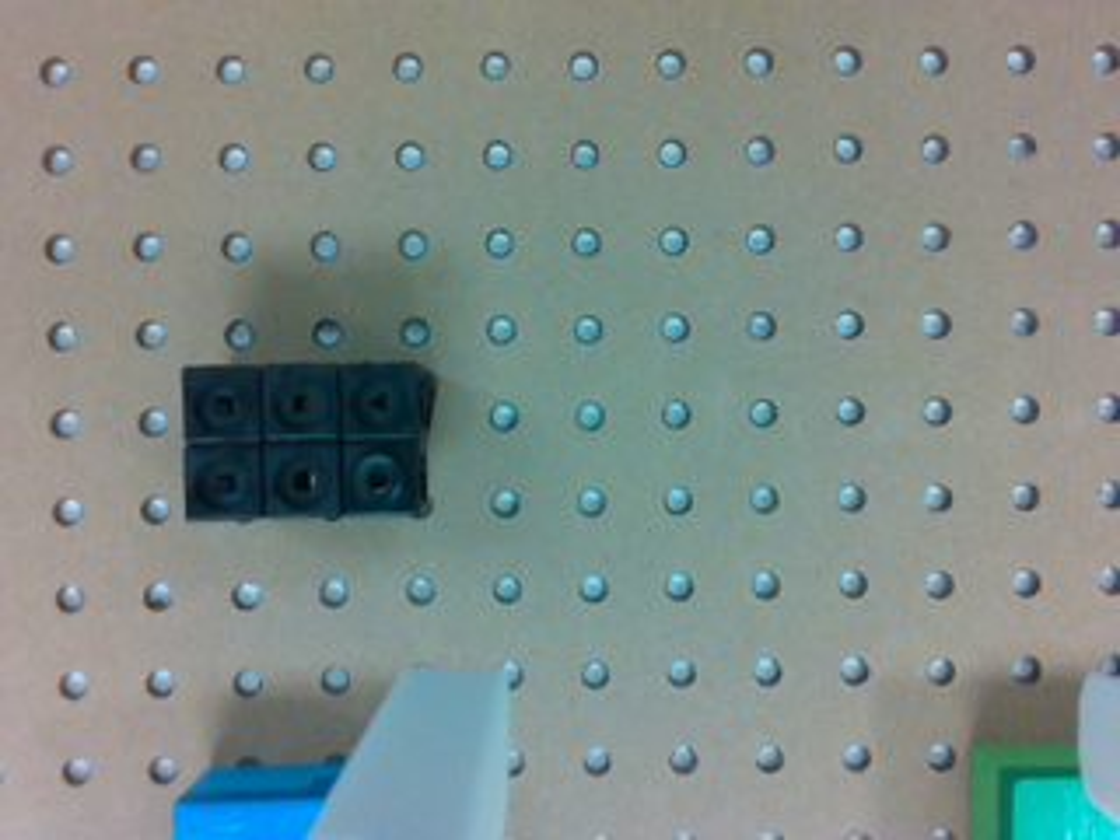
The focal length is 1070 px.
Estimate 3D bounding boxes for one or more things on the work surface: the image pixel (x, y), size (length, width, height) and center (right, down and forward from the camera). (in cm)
black plastic block: [379, 400]; [2.2, 1.9, 3.9]; [-4.5, -0.5, 29.5] cm

